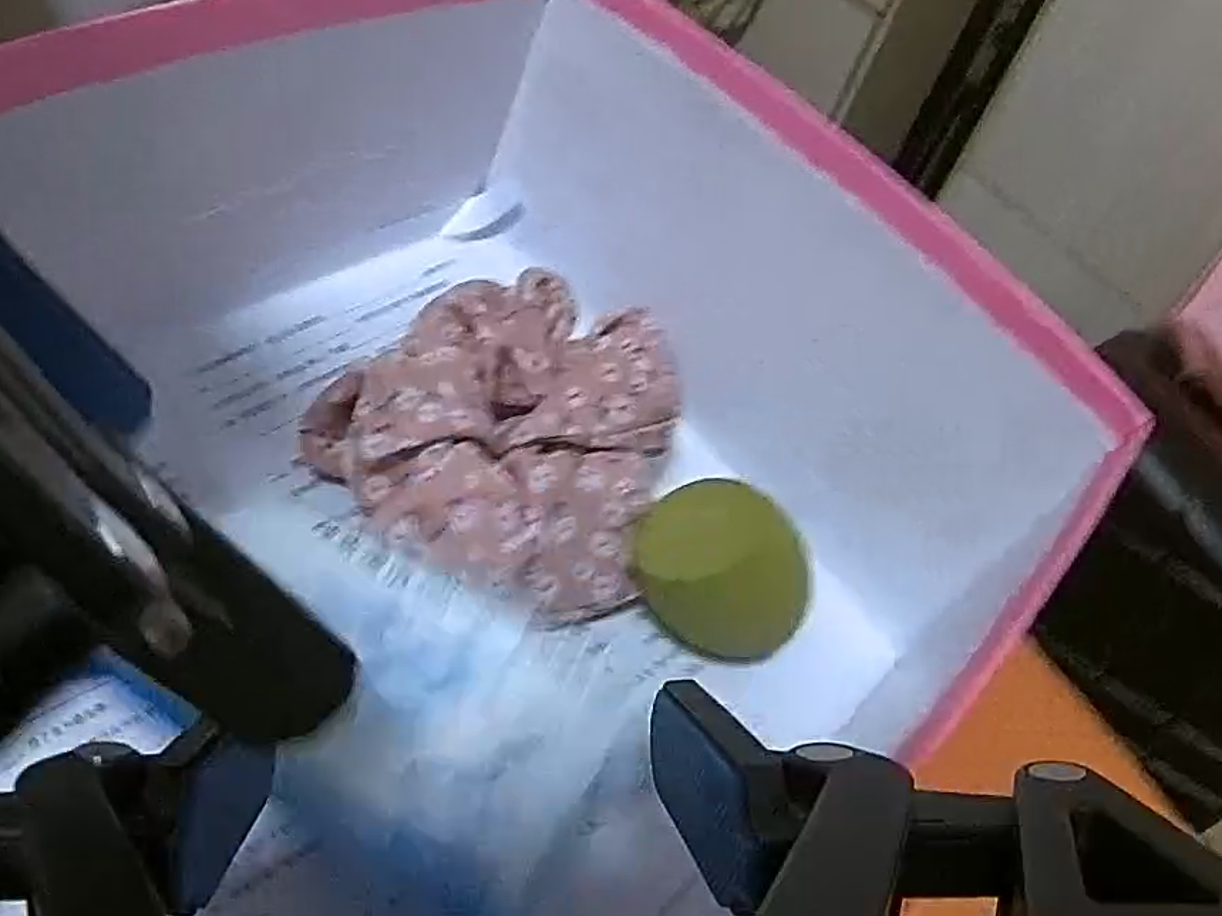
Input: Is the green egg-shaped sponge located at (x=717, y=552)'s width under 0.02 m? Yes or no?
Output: no
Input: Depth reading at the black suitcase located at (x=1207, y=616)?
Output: 0.604 m
